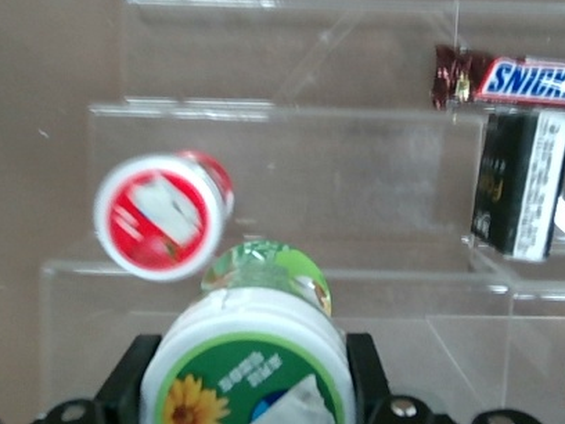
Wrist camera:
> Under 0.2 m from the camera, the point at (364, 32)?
no
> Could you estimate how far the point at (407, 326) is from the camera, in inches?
approx. 12.4 in
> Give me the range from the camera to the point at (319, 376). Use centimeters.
approx. 13.0 cm
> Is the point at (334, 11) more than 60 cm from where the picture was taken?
no
